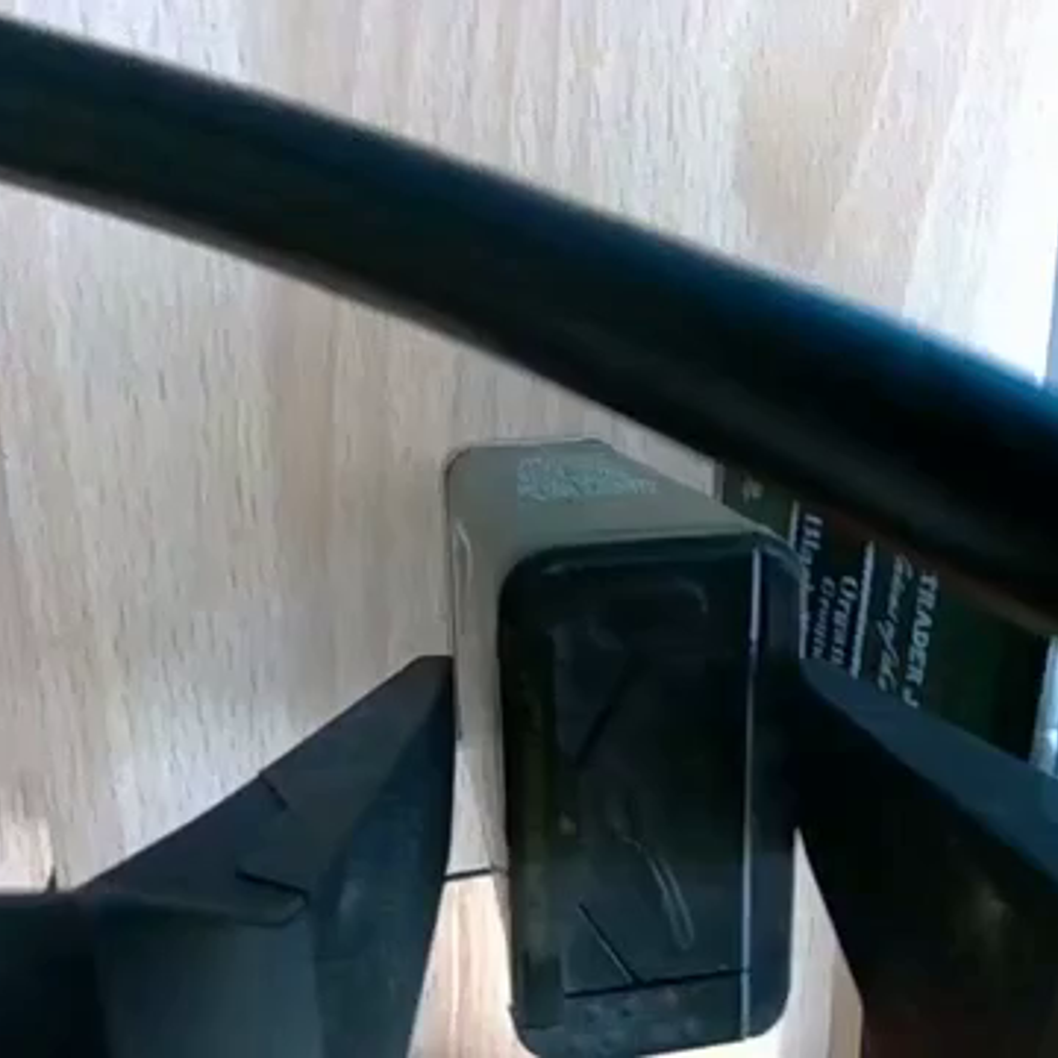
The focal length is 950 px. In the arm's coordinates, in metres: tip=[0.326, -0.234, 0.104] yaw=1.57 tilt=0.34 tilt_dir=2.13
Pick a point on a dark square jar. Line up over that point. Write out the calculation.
Dark square jar: pixel (633, 747)
Spot straight below the gripper: (629, 695)
Offset right in the picture ≈ -0.005 m
Offset up in the picture ≈ 0.000 m
Picture right, in the arm's axes = (cos(yaw), sin(yaw)) = (cos(1.57), sin(1.57)) = (0.001, 1.000)
Picture up, in the arm's axes = (-sin(yaw), cos(yaw)) = (-1.000, 0.001)
Move = offset right * picture right + offset up * picture up = -0.005 * (0.001, 1.000) + 0.000 * (-1.000, 0.001) = (0.000, -0.005) m
Target = tip + move = (0.326, -0.234) + (0.000, -0.005) = (0.326, -0.239) m
Distance to move = sqrt(0.000^2 + (-0.005)^2) = 0.005 m
Already lined up (within 0.02 m)? 0.005 < 0.02, so yes
